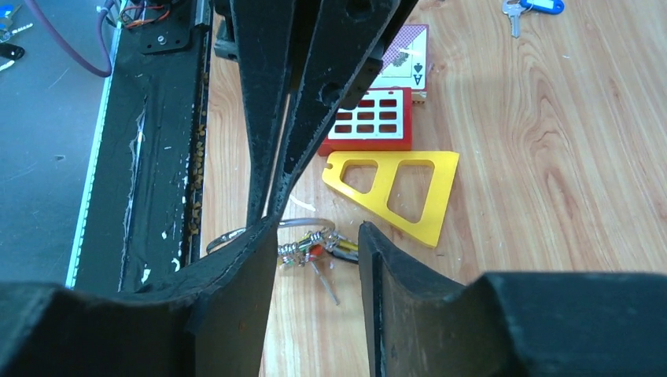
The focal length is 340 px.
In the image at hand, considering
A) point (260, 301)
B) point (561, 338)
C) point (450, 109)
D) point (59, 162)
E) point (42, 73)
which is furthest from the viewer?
point (42, 73)

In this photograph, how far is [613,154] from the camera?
0.32 metres

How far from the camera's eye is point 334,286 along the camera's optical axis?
1.053ft

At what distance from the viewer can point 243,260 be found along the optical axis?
9.9 centimetres

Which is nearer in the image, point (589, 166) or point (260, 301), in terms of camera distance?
point (260, 301)

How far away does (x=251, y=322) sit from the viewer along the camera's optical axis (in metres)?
0.10

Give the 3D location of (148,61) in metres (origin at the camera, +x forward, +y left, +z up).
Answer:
(0.440, 0.239, 0.165)

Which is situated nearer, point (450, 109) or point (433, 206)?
point (433, 206)

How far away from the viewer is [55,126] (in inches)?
16.86

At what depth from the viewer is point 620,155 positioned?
32.2 centimetres

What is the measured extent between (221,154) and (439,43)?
11.10 inches

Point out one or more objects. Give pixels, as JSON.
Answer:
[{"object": "thin wire keyring", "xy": [303, 223]}]

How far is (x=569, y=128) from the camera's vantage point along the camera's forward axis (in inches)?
13.26

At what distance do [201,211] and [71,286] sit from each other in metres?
0.16

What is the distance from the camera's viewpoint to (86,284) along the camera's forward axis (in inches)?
13.93

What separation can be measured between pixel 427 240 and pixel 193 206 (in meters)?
0.25

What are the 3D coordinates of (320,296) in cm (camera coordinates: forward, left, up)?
(32.0, 0.9, -10.4)

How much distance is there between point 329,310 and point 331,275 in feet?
0.11
